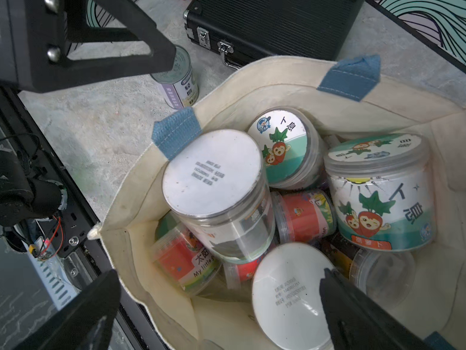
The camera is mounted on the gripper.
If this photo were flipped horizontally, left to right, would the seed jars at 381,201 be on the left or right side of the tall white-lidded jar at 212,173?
left
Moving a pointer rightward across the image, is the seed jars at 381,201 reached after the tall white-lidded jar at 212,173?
yes
